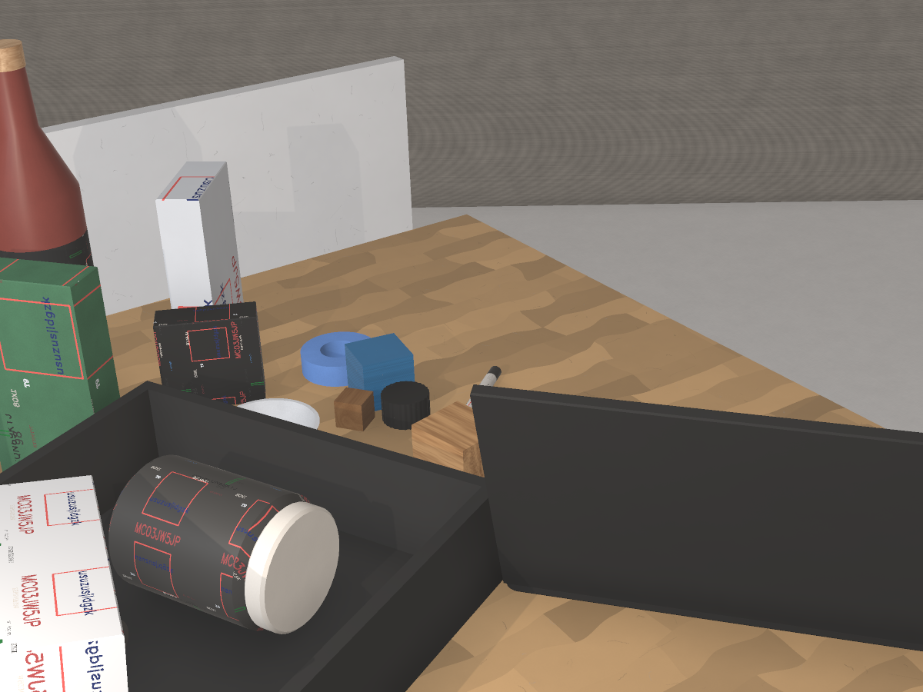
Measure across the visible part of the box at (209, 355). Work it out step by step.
Actual span: about 8.2 cm
Opposite edges: (158, 361), (261, 351)
Apparent span = sqrt((261 - 158)^2 + (361 - 351)^2) = 103 px
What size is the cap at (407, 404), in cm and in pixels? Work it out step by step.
Actual span: about 3.8 cm
Opposite edges: (382, 406), (429, 404)
Apparent span = sqrt((429 - 382)^2 + (406 - 404)^2) = 47 px
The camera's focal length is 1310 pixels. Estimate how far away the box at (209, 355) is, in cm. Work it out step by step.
Distance = focal length * actual span / apparent span = 1310 * 8.2 / 103 = 104.3 cm
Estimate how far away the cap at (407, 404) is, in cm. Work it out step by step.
Distance = focal length * actual span / apparent span = 1310 * 3.8 / 47 = 105.9 cm
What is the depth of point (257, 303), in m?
1.26
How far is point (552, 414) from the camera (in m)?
0.71
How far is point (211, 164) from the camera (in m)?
1.11
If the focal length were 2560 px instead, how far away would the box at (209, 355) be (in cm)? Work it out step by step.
Distance = focal length * actual span / apparent span = 2560 * 8.2 / 103 = 203.8 cm
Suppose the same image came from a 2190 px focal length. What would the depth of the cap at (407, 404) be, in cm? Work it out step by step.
Distance = focal length * actual span / apparent span = 2190 * 3.8 / 47 = 177.1 cm
